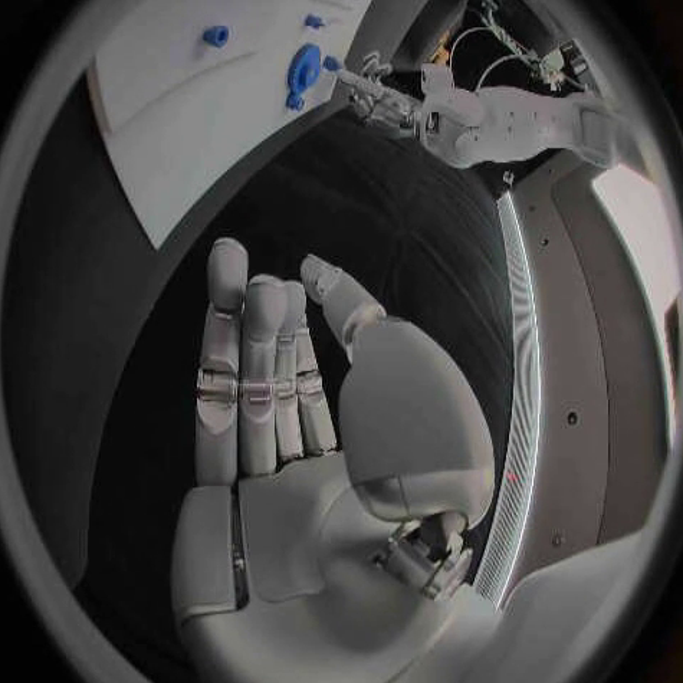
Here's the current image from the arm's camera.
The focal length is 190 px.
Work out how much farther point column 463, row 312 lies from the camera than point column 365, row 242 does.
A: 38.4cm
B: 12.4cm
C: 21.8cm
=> C
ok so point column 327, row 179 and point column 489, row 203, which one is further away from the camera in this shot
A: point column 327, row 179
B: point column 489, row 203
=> B
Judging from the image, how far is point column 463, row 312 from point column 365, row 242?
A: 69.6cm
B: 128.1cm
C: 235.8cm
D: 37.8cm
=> A
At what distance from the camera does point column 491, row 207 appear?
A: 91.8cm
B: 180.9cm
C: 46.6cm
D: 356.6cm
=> B
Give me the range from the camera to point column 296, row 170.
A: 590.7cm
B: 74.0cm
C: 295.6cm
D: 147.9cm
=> B
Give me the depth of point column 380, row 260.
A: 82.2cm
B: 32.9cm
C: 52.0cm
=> A
